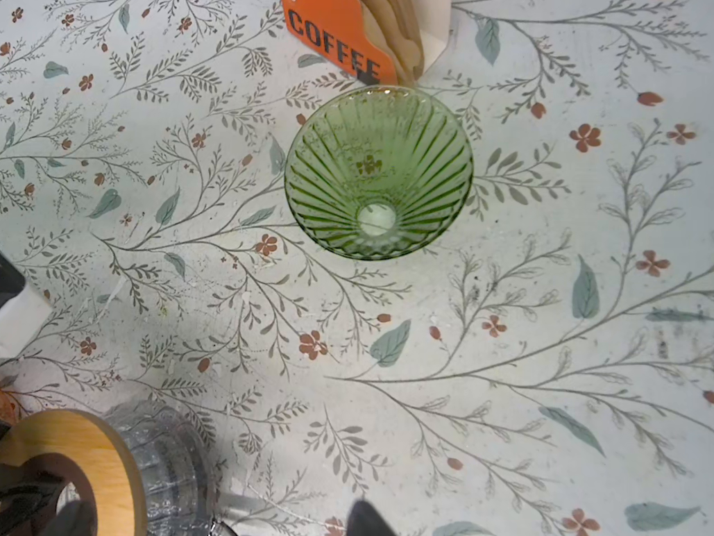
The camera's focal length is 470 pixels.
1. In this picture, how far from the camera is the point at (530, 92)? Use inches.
13.9 in
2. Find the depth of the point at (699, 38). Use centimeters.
35.1 cm
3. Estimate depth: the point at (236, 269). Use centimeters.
33.9 cm
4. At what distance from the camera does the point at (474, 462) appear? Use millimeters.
303 mm
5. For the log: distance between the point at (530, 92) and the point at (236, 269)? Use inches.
8.9 in
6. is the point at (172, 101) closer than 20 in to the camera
yes
